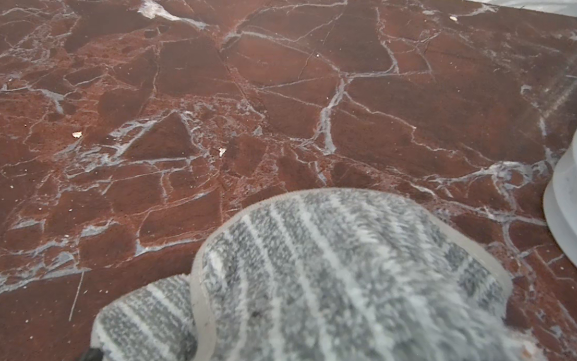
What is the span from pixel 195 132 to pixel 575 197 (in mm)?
225

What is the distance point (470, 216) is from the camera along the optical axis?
22.3cm

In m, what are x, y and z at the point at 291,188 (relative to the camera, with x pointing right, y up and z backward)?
(0.001, -0.004, -0.218)

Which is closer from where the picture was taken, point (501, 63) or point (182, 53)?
point (182, 53)

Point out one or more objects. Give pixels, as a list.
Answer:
- bunched grey striped cloth (331,272)

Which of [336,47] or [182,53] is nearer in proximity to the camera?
[182,53]

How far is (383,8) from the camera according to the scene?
1.149 ft

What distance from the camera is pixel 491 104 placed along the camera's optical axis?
11.28 inches

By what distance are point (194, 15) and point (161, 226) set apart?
20.0 cm

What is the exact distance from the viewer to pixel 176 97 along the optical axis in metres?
0.251

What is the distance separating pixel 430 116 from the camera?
27.0 cm

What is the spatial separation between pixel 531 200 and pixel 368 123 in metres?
0.115

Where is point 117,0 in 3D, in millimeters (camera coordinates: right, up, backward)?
(-156, 153, -309)

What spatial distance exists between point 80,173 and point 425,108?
0.806ft

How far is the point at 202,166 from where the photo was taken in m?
0.220

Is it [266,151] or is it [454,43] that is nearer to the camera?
[266,151]

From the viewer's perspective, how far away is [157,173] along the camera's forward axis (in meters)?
0.214

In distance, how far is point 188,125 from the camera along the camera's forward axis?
238mm
